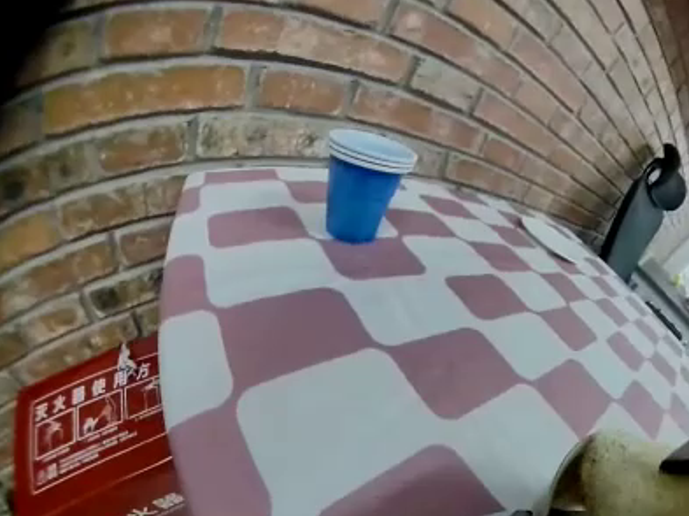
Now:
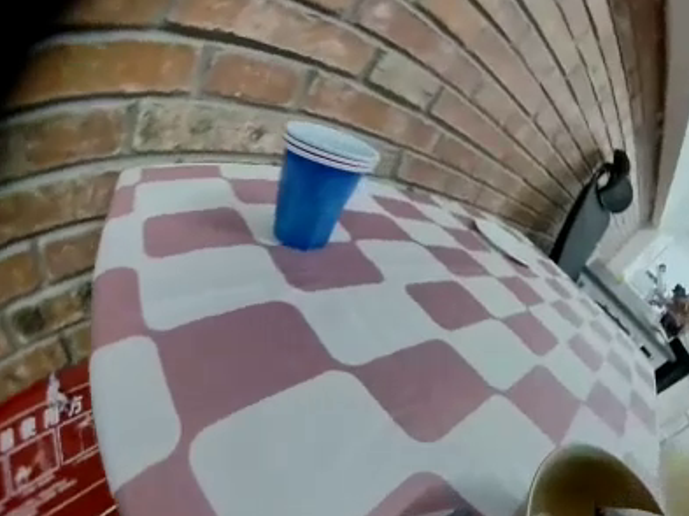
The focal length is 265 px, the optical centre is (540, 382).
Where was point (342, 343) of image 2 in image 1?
[381, 325]
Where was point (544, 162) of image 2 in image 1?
[592, 159]
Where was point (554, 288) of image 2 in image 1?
[600, 286]
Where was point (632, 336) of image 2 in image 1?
[684, 340]
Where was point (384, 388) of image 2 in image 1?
[415, 368]
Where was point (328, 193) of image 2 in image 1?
[374, 193]
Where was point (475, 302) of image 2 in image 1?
[513, 296]
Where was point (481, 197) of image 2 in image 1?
[528, 195]
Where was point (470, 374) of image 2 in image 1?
[499, 362]
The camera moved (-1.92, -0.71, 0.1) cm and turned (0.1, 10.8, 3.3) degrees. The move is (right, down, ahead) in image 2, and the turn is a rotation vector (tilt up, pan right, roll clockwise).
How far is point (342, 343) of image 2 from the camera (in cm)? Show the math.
In image 1: (381, 325)
Lens distortion: too large to triangulate
Depth by eye ≈ 14.3 cm
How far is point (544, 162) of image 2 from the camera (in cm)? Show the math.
In image 1: (592, 159)
Lens distortion: too large to triangulate
Depth by eye ≈ 61.9 cm
